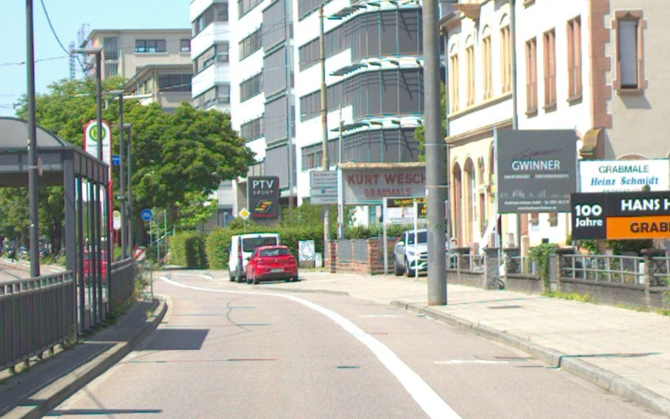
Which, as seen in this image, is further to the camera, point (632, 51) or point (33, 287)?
point (632, 51)

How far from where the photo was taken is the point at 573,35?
234 ft

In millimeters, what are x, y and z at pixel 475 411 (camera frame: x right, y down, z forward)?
(1217, 1732, 21267)

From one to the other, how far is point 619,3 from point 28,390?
44.7 meters

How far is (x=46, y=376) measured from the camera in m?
24.6

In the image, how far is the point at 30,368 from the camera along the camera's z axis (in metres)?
25.1

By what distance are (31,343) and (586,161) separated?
1632 inches

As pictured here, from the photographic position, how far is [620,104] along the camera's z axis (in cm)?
6518

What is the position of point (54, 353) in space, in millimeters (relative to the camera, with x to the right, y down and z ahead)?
(-3124, 1593, 27383)

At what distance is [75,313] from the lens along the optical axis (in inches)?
1175

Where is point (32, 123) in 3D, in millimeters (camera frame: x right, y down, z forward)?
(-4010, -1140, 32690)

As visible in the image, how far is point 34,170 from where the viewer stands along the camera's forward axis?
107ft

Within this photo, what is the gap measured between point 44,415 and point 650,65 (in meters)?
47.4

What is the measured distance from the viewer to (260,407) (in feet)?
71.5

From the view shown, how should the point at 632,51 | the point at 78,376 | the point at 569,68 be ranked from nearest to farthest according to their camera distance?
1. the point at 78,376
2. the point at 632,51
3. the point at 569,68

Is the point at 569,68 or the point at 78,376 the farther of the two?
the point at 569,68

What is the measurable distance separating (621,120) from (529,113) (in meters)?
13.7

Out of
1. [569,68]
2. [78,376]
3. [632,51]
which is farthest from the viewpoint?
[569,68]

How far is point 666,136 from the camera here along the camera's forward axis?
214ft

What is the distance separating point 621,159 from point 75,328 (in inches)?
1063

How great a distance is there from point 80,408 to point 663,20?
4547cm

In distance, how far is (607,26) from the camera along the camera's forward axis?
65.9m
